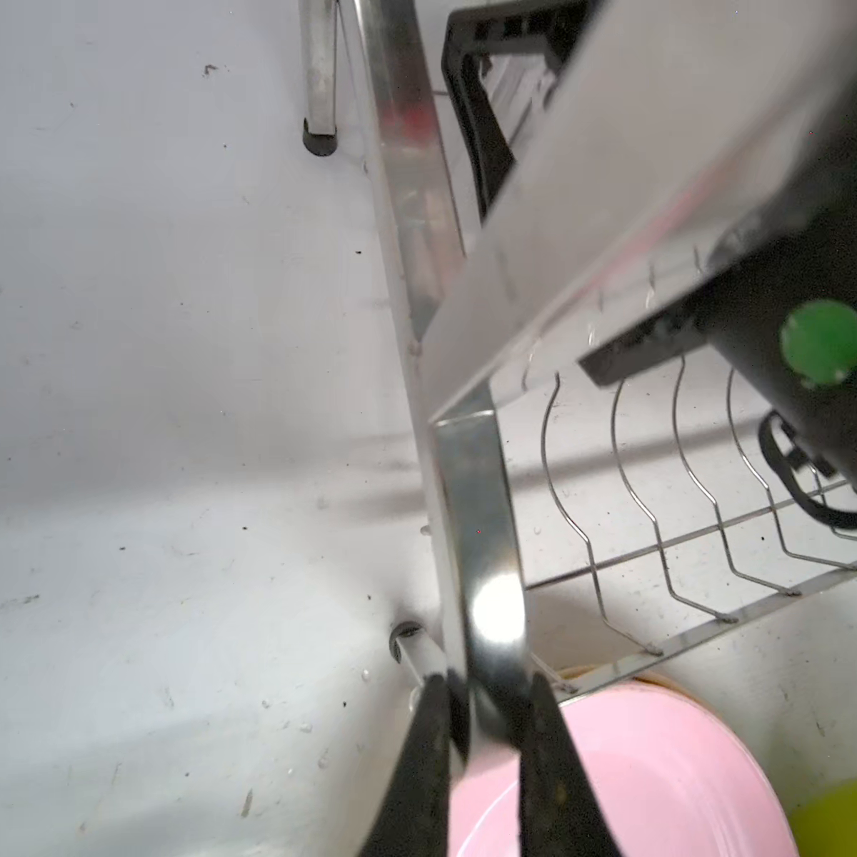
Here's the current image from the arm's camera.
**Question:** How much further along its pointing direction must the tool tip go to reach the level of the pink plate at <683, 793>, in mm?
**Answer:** 59 mm forward.

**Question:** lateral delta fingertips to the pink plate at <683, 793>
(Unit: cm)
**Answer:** Just about 9.0 cm right.

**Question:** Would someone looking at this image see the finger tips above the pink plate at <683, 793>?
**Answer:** Yes.

